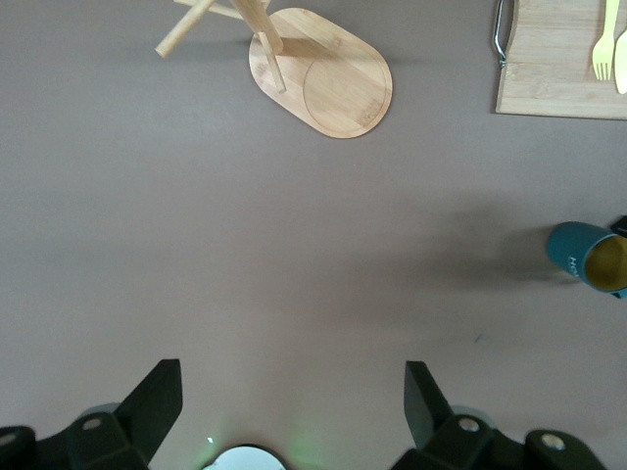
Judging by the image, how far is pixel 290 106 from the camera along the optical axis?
21.96 inches

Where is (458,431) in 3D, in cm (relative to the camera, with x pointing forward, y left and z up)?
(10.2, -3.8, -5.2)

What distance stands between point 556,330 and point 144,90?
2.498ft

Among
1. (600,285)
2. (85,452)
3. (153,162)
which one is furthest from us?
(153,162)

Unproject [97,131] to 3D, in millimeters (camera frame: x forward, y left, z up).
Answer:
(594, 346, 170)

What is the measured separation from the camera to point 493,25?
0.526 metres

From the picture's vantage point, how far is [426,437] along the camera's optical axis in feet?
0.391

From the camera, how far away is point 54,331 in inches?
26.78

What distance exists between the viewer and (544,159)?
56.2 cm

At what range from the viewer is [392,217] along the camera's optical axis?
0.596 m

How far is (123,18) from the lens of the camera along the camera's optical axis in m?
0.554

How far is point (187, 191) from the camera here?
1.990 feet

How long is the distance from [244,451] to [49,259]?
1.603ft

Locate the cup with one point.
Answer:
[588,258]

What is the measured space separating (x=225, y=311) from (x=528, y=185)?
52.5 centimetres

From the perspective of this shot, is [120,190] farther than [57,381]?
No

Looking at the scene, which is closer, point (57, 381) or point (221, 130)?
point (221, 130)

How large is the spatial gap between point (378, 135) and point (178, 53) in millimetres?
322
